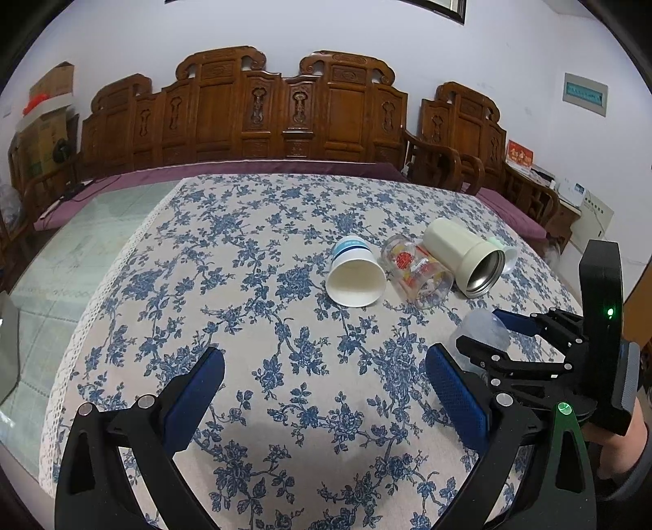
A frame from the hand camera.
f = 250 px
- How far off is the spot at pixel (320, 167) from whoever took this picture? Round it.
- 110 centimetres
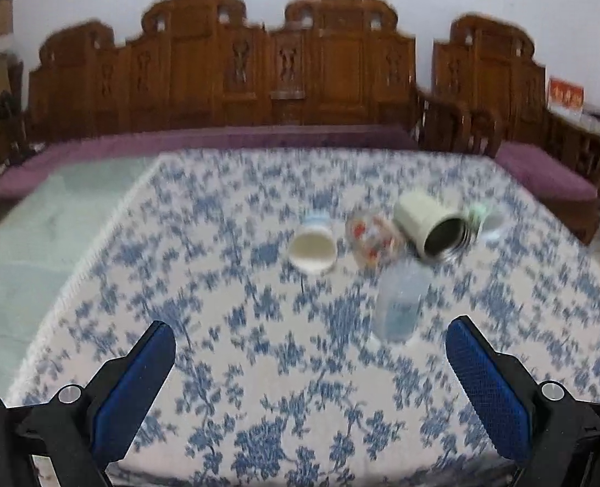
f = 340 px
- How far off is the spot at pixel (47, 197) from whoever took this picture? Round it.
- 70 centimetres
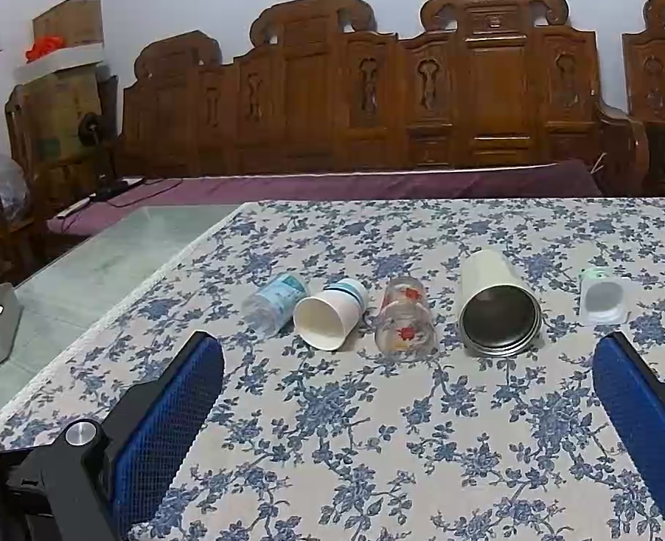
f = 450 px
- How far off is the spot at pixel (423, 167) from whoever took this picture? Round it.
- 155 centimetres
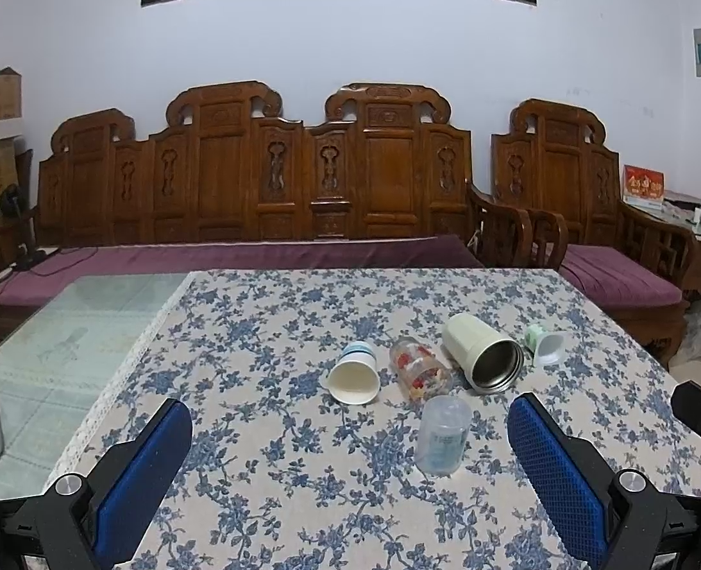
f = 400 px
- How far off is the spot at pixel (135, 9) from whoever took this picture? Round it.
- 132 centimetres
